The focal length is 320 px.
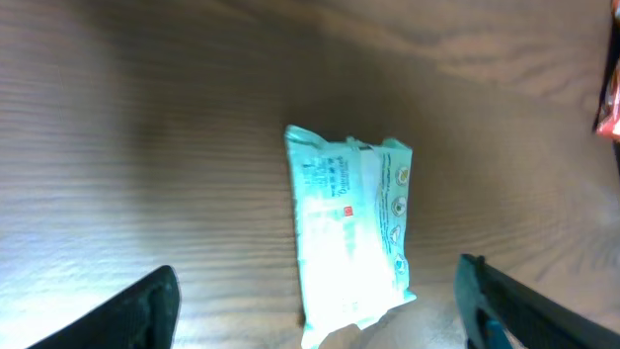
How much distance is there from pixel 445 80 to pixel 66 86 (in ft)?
0.79

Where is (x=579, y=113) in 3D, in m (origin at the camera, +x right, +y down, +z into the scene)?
(0.291, -0.066, 0.345)

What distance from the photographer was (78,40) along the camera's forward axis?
0.457ft

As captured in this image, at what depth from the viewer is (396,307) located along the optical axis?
0.756ft

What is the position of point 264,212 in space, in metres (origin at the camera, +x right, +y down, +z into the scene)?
(-0.026, 0.021, 0.182)

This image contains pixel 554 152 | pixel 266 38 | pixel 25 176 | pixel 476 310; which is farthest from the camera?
pixel 554 152

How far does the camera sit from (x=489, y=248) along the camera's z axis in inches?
10.95

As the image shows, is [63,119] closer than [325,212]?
Yes

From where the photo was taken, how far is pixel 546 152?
0.32 meters

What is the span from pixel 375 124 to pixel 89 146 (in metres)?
0.16

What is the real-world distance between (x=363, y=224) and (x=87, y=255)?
0.451ft

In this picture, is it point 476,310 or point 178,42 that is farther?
point 178,42

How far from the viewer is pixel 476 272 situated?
87 millimetres

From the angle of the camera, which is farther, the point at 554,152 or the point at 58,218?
the point at 554,152

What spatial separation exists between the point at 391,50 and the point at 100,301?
8.81 inches

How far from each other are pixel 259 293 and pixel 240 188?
6.1 cm

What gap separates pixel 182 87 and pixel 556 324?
16.5 cm

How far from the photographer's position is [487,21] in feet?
0.88

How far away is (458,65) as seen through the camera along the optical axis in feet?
0.84

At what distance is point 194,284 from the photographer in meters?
0.17

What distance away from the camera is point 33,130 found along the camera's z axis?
13.3cm

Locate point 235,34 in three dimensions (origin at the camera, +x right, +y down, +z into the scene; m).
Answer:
(-0.040, -0.076, 0.171)

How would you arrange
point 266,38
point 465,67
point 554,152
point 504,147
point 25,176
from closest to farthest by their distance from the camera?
point 25,176
point 266,38
point 465,67
point 504,147
point 554,152
